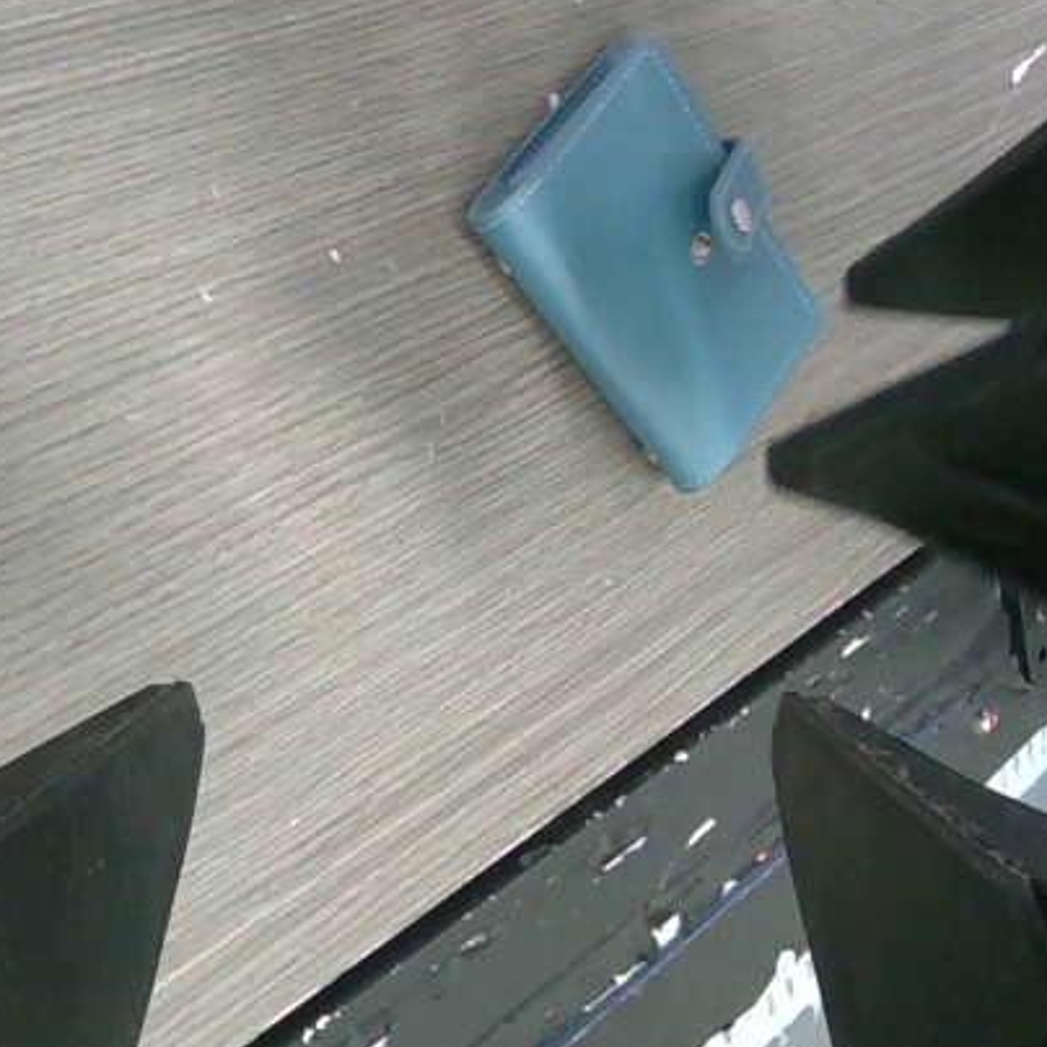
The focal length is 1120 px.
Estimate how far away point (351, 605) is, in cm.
28.6
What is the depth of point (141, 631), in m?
0.255
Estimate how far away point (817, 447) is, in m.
0.249
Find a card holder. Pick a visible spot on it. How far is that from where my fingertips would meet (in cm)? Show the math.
Where the fingertips would meet: at (478, 709), depth ≈ 14.9 cm
Card holder: at (620, 216), depth ≈ 29.9 cm
Ahead = object depth − fingertip depth = 29.9 − 14.9 = 15.0 cm
Right of the fingertips ≈ 3.5 cm
Down from the fingertips ≈ -11.3 cm
Total distance = √(ahead² + right² + down²) = √(15.0² + 3.5² + (-11.3)²) = 19.1 cm
